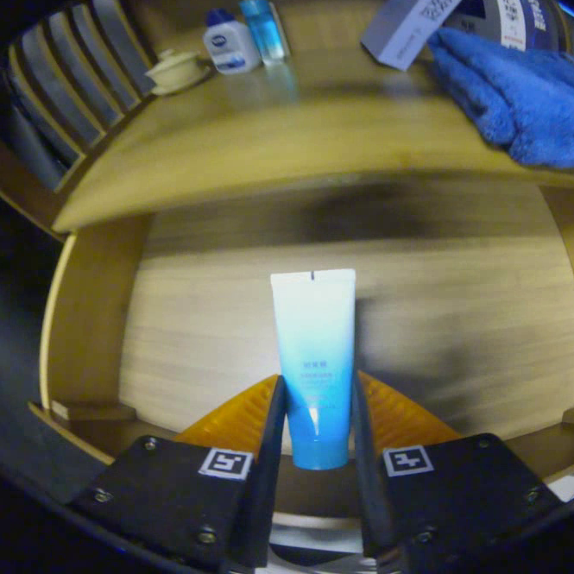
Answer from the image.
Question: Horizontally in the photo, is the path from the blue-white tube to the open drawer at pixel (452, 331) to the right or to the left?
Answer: right

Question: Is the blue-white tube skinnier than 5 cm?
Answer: yes

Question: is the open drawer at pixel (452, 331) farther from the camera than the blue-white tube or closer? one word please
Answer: farther

